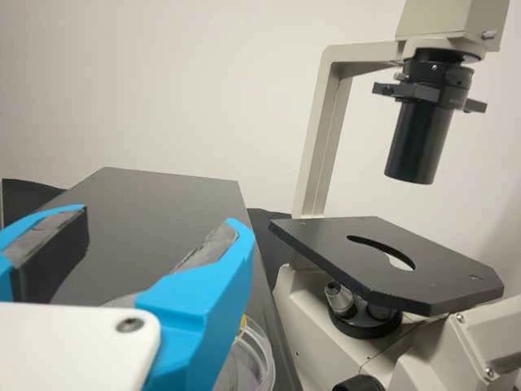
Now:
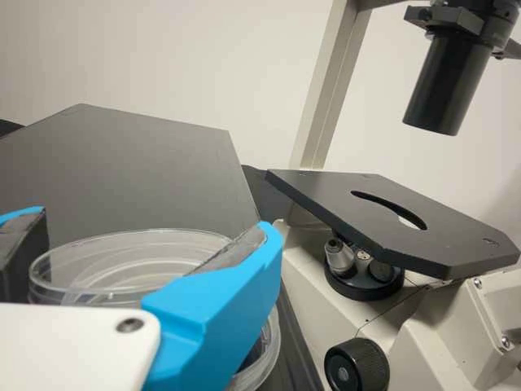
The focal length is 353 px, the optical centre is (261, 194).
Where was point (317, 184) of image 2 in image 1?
[317, 231]
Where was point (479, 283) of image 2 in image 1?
[461, 318]
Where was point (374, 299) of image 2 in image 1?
[375, 337]
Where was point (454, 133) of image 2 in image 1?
[430, 182]
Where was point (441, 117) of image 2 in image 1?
[416, 169]
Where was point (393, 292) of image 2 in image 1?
[393, 329]
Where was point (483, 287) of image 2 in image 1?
[466, 321]
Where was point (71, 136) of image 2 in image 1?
[99, 201]
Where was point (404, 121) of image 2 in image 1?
[385, 173]
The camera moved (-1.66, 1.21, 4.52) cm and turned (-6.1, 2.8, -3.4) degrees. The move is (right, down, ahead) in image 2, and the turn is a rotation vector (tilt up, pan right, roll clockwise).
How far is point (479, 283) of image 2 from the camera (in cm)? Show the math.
In image 1: (461, 318)
Lens distortion: small
With the camera's turn undone = (461, 318) rotated by (6.1, -2.8, 3.4) degrees = (427, 285)
Shift in x = 427 - 479 = -52 px
Pixels from centre = 427 - 261 = 166 px
Depth = (focal length × move right - pixels from centre × move ahead) / shift = (353 × (-1.66) - 166 × 4.52) / (-52) = (-585.98 - 750.32) / (-52) = -1336.3 / (-52) = 25.7 cm
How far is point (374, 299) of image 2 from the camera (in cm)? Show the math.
In image 1: (375, 337)
Lens distortion: small
With the camera's turn undone = (375, 337) rotated by (6.1, -2.8, 3.4) degrees = (345, 299)
Shift in x = 345 - 374 = -29 px
Pixels from centre = 345 - 261 = 84 px
Depth = (focal length × move right - pixels from centre × move ahead) / shift = (353 × (-1.66) - 84 × 4.52) / (-29) = (-585.98 - 379.68) / (-29) = -965.66 / (-29) = 33.3 cm
